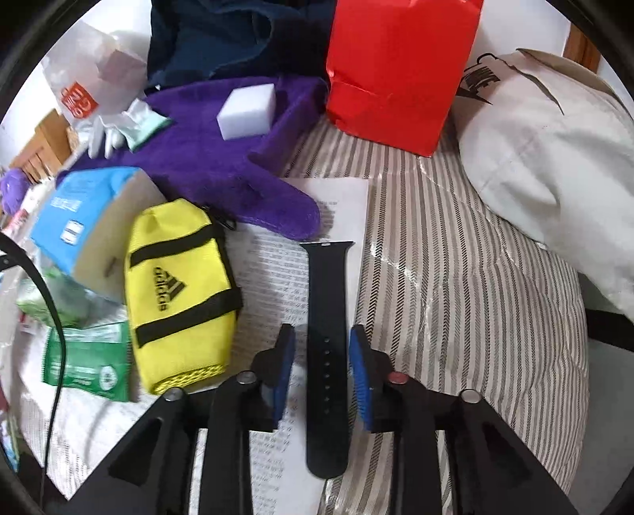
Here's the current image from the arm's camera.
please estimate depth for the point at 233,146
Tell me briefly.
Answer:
Close to 201 mm.
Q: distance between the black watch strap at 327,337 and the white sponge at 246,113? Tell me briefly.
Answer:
Around 205 mm.
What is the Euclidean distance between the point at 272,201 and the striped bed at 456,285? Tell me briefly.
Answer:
I get 129 mm.
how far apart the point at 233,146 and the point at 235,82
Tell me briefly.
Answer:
That's roughly 137 mm.
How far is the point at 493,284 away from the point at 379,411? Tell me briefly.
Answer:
Somewhere around 134 mm.
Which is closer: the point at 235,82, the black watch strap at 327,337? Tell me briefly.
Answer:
It's the black watch strap at 327,337.
